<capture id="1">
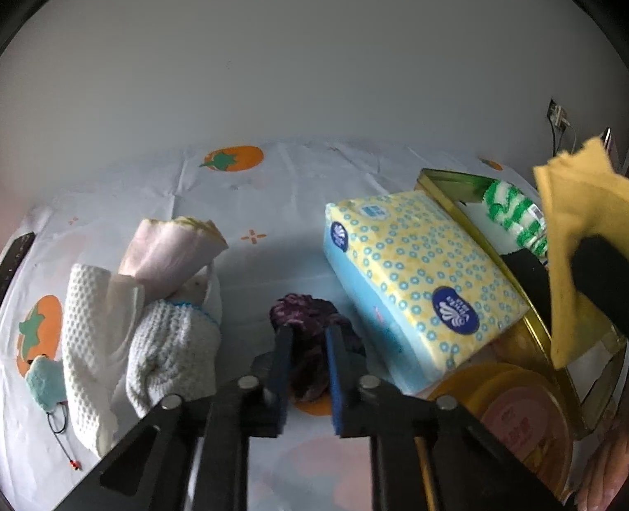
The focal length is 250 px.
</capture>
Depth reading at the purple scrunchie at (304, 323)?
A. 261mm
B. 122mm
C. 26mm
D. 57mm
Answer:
B
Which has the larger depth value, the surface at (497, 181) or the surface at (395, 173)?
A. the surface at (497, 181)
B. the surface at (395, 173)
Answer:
B
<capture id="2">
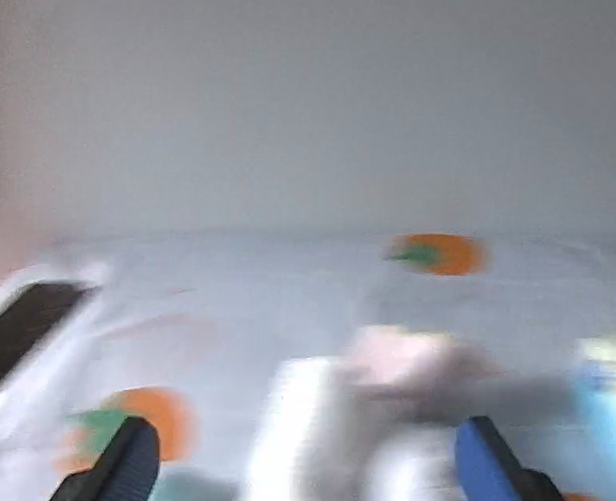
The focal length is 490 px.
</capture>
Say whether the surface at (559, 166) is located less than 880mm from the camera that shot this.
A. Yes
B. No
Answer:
A
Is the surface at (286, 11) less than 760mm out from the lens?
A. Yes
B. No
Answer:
A
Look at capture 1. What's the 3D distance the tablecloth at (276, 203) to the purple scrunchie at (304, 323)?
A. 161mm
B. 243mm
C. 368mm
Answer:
A
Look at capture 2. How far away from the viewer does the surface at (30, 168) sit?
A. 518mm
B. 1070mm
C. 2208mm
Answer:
A
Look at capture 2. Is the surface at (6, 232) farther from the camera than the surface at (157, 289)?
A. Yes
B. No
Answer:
A
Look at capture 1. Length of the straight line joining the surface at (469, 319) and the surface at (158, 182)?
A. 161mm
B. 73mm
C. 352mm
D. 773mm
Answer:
C
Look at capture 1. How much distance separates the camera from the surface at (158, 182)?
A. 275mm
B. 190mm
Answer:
A
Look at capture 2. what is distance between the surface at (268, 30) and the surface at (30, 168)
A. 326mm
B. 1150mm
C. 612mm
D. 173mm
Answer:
A
